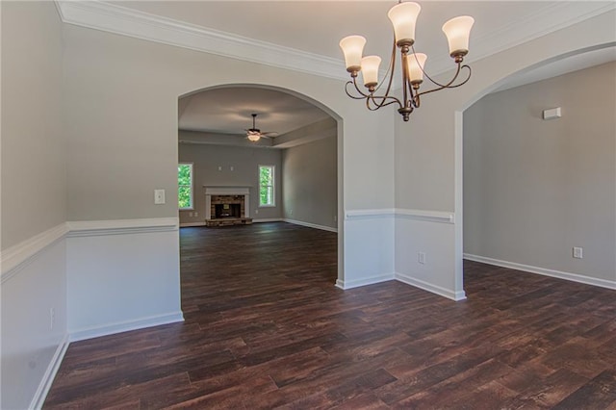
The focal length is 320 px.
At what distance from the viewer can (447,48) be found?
3.44m

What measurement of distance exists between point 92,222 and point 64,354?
0.98 metres

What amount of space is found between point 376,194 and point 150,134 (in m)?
2.67

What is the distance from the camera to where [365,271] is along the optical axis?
409cm

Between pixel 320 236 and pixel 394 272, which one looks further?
pixel 320 236

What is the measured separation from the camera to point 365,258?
409cm

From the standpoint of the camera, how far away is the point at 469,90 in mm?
3379

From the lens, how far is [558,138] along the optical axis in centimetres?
428

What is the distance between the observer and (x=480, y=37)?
316 centimetres

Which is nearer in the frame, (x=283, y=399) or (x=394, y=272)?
(x=283, y=399)

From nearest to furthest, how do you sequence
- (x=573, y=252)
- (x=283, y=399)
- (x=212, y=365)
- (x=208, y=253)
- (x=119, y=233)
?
(x=283, y=399) < (x=212, y=365) < (x=119, y=233) < (x=573, y=252) < (x=208, y=253)

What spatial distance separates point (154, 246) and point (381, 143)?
2.91m

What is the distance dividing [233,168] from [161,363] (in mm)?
9279

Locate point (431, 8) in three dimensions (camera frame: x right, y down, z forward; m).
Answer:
(1.01, -1.60, 2.62)

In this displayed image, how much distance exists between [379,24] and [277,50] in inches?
42.0

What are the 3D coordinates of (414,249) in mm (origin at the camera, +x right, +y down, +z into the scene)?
(1332, 560, 4035)

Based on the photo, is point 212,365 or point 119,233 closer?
point 212,365

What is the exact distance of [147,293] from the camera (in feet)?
9.36

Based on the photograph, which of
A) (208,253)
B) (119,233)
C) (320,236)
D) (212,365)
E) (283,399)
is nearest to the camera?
(283,399)

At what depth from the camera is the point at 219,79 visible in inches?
123

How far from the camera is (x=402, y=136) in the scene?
414 centimetres

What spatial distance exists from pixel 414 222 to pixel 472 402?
94.6 inches

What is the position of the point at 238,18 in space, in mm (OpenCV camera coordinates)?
(-602, -1607, 2781)
